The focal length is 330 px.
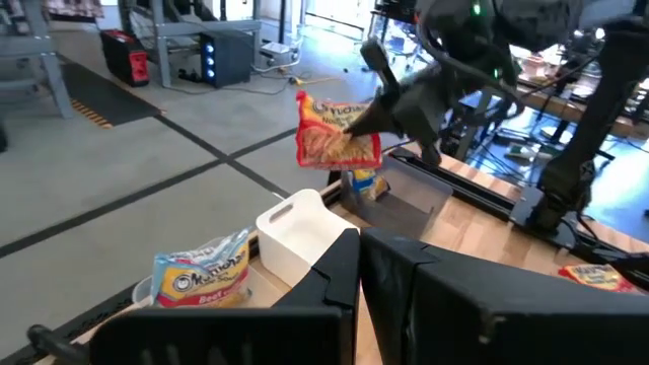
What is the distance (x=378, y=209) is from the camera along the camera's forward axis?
0.635m

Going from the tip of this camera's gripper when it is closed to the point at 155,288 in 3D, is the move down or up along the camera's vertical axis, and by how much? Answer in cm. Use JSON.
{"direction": "down", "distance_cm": 9.5}

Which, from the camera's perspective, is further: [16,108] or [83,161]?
[16,108]

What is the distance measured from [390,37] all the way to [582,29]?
183.56 inches

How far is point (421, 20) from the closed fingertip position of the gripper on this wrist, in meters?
0.322

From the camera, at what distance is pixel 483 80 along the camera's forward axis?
0.368m

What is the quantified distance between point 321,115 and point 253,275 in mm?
266

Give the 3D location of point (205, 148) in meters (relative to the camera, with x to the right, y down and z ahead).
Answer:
(-0.865, -0.262, 2.314)

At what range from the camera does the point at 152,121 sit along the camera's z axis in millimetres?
2526

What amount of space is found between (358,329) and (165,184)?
1.791 meters

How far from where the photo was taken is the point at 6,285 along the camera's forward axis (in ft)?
4.210

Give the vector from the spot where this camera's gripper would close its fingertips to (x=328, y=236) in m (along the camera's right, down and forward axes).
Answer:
(-0.010, 0.071, 0.468)

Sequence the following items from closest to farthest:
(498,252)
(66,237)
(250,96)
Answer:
1. (498,252)
2. (66,237)
3. (250,96)

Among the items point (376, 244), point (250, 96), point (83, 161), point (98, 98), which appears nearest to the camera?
point (376, 244)

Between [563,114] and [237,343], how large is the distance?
206.2 centimetres

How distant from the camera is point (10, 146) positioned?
2001mm

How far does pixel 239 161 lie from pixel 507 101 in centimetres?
201.4

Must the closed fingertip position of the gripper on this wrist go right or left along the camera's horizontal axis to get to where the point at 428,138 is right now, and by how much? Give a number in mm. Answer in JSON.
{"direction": "right", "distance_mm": 103}

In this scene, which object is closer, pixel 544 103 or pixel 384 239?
pixel 384 239

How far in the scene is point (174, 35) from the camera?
283.1 cm

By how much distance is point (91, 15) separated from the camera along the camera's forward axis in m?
4.192

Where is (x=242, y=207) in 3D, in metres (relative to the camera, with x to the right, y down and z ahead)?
(-0.483, 0.124, 1.867)

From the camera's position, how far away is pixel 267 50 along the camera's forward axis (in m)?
3.939

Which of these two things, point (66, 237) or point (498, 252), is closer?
point (498, 252)

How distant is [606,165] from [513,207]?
299.5 cm

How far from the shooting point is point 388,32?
180.96 inches

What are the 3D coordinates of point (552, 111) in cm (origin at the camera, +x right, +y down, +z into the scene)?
(116.0, -38.6, 168.0)
